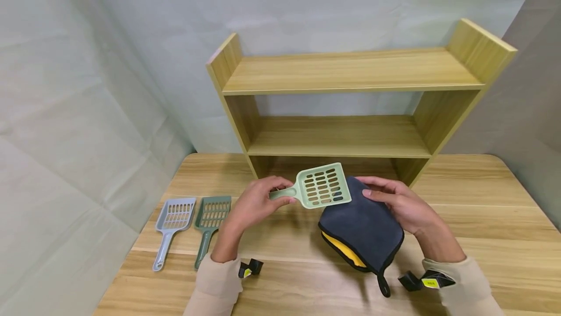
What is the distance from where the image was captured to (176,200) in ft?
1.91

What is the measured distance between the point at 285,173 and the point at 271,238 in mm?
210

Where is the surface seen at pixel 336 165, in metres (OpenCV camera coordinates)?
(0.096, 0.016, 0.416)

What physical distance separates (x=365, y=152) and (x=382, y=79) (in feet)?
0.56

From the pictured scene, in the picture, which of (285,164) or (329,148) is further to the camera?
(285,164)

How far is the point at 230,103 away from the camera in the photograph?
0.39m

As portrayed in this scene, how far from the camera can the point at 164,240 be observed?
0.51 metres

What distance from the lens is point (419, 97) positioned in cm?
48.9

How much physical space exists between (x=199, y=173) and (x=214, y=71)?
0.45 meters

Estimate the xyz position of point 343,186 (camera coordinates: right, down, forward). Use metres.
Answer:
(0.106, 0.060, 0.402)

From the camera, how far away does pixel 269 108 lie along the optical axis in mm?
544

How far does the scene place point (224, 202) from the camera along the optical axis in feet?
1.91

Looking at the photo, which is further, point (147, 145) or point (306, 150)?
point (147, 145)

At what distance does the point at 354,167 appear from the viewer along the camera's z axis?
632 millimetres

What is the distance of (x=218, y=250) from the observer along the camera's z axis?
0.35 meters

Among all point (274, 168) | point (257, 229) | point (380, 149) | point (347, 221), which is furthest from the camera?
point (274, 168)

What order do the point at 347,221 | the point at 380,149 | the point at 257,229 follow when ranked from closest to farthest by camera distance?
1. the point at 347,221
2. the point at 380,149
3. the point at 257,229

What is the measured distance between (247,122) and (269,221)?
280mm

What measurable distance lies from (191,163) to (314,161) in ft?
1.38

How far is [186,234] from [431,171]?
70.2cm

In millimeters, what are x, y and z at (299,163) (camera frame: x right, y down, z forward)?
(32, 19, 656)

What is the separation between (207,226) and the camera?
1.790ft

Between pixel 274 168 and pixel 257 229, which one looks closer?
pixel 257 229
